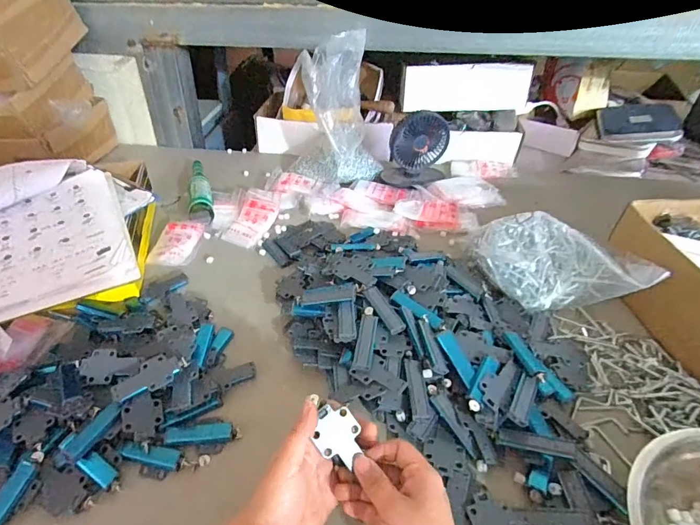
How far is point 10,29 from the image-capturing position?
705mm

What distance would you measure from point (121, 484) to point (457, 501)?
1.148ft

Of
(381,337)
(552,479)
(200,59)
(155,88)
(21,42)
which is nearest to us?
(552,479)

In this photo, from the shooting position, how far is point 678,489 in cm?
46.1

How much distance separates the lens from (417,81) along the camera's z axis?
39.10 inches

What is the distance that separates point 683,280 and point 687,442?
252 millimetres

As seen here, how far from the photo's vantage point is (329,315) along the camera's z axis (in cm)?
55.9

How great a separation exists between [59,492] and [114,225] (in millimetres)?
346

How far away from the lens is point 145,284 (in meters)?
0.635

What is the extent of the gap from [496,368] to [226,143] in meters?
1.161

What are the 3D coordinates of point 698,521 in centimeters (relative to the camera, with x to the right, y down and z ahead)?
(33.1, 24.9, 43.3)

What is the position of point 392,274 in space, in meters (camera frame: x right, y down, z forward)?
(0.059, 0.018, 0.612)

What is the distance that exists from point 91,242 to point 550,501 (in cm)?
63.1

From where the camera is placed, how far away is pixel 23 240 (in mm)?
526

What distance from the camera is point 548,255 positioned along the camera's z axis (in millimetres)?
651

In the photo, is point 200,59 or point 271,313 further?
point 200,59

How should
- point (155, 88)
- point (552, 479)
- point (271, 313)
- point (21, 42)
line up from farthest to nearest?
point (155, 88)
point (21, 42)
point (271, 313)
point (552, 479)

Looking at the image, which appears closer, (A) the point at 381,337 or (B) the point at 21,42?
(A) the point at 381,337

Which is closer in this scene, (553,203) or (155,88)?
(155,88)

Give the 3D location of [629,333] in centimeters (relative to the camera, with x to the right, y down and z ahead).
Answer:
(39.2, 10.1, 62.7)

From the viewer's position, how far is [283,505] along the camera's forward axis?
1.055 feet

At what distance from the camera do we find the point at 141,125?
1.039 m

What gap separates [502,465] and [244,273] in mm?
452
